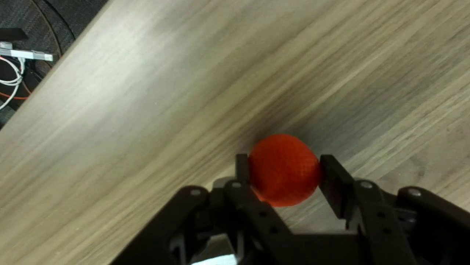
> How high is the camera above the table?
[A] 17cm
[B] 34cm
[A]
